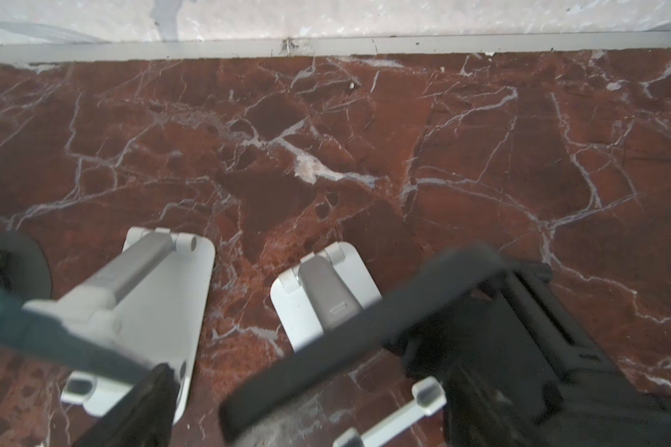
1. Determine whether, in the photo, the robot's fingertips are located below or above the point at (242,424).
The robot's fingertips appear above the point at (242,424) in the photo.
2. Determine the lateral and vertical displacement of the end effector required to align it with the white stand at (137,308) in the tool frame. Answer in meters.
It's 0.117 m to the left and 0.069 m down.
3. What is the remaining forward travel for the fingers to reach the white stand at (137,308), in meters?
That'd be 0.096 m.
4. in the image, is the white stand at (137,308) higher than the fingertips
Yes.
